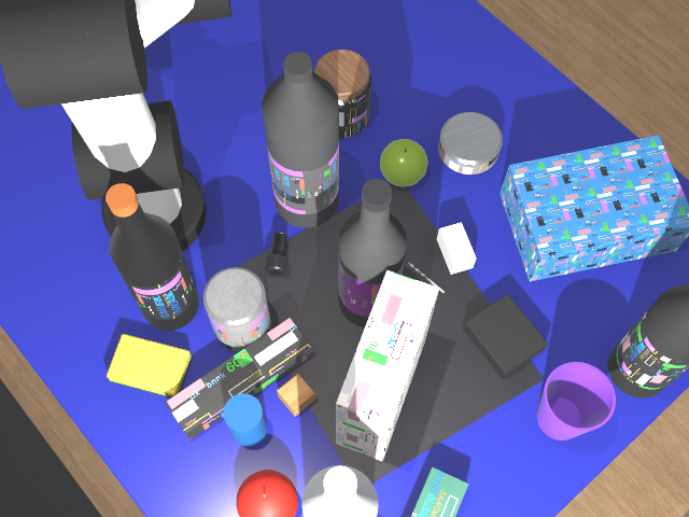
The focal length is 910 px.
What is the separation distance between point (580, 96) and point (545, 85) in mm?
53

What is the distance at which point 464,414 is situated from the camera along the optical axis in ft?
3.715

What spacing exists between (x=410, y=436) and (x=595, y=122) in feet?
1.735

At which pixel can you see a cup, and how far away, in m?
(575,401), 1.130 m

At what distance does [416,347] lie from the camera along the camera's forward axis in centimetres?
96.4

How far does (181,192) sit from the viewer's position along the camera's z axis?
1217 millimetres

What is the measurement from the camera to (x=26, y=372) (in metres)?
1.900

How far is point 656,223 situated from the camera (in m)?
1.152

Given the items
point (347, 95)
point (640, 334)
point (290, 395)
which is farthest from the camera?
point (347, 95)

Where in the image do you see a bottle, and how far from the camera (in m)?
[339, 493], 0.798 m

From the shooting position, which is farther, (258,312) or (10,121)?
(10,121)

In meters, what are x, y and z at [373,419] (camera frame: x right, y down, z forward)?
(0.029, 0.166, 0.942)

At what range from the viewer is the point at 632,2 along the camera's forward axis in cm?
229.7

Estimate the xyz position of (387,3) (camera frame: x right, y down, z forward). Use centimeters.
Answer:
(6.4, -38.7, 138.9)

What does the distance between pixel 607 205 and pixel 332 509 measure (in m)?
0.553

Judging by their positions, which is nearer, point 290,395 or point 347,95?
point 290,395

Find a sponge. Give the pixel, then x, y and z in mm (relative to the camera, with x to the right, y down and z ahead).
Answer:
(149,365), at (-244, 134, 1130)

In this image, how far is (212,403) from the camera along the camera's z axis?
109.8 cm

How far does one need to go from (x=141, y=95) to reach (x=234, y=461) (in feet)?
1.490

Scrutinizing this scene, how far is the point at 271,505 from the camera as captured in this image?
102.3 centimetres
